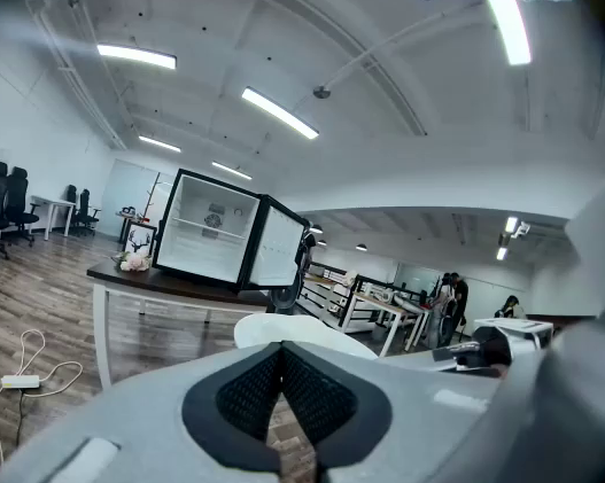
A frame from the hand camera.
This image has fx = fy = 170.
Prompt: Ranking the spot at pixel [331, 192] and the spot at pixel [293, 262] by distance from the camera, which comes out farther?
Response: spot at pixel [331, 192]

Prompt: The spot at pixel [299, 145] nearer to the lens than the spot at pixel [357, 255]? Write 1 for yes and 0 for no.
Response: 1

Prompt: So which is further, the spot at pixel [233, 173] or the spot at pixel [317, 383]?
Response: spot at pixel [233, 173]

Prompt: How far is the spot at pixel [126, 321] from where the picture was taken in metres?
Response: 1.03

